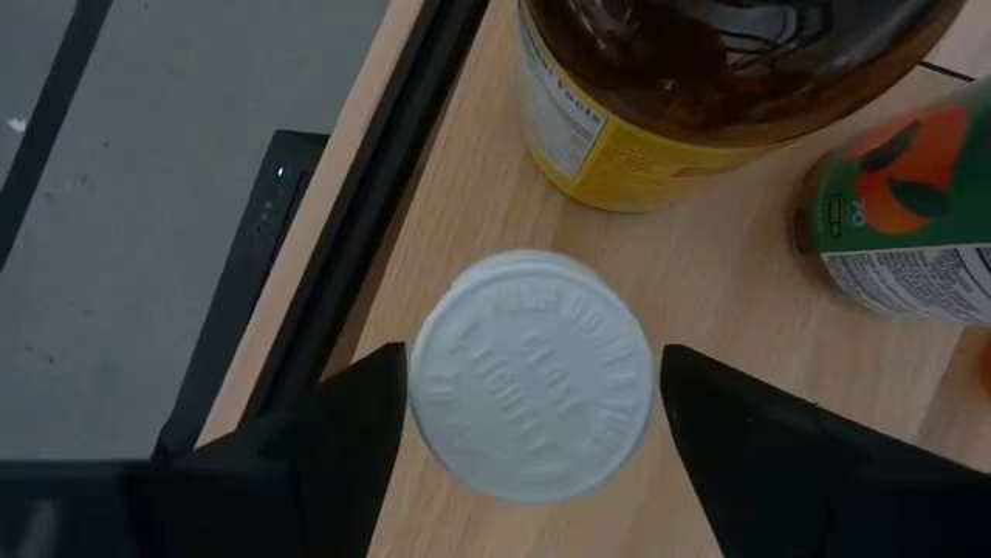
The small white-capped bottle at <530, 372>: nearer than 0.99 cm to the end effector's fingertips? no
